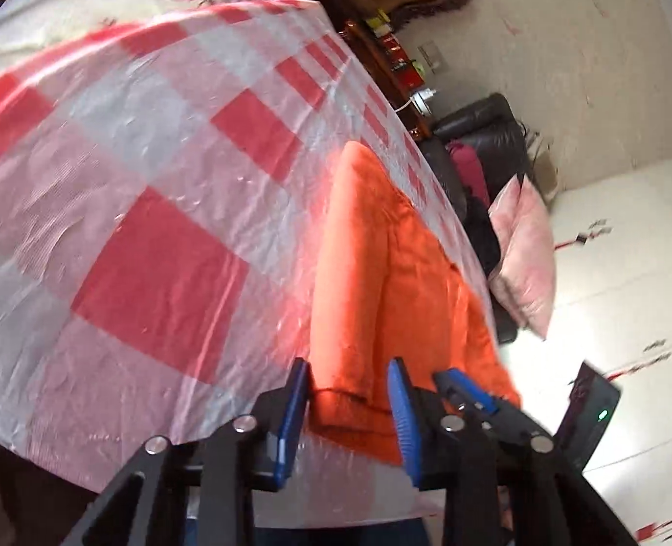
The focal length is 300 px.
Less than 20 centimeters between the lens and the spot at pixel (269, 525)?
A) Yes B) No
A
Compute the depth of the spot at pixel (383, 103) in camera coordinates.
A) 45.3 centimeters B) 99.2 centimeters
A
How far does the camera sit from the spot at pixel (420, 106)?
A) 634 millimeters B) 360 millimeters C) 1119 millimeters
C
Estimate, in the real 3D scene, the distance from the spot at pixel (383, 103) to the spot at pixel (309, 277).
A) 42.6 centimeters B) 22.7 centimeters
A
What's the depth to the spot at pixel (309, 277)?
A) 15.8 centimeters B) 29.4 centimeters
A
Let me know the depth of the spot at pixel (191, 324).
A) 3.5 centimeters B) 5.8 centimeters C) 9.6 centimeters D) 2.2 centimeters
C
